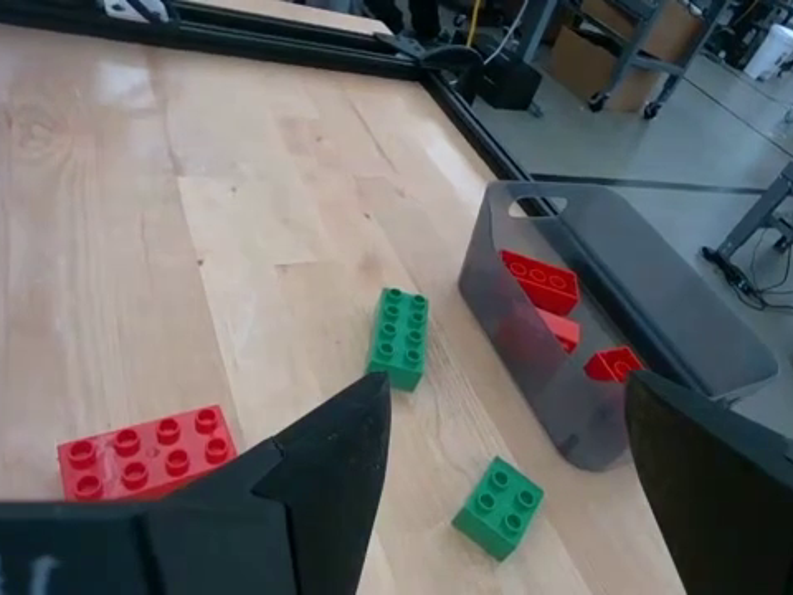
Input: lateral/vertical alignment correction for the red block
Roughly is fine.
Output: The move is 14 centimeters left and 8 centimeters down.
Input: If the end effector travels 5 centimeters straight along where it's pointed, does it stop short of the red block?
Output: Yes
